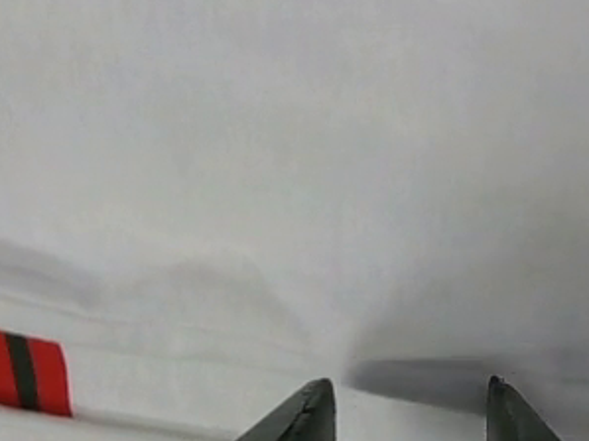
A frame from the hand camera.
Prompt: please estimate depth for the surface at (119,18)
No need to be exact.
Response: approximately 177 millimetres

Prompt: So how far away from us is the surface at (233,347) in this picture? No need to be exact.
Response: approximately 182 millimetres

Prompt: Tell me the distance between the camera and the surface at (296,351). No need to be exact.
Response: approximately 175 millimetres

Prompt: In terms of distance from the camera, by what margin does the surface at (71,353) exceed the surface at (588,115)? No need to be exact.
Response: approximately 66 millimetres

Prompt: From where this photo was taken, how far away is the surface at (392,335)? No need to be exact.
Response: approximately 164 millimetres

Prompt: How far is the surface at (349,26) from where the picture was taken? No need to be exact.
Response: approximately 155 millimetres

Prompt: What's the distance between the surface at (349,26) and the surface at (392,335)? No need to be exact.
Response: approximately 63 millimetres

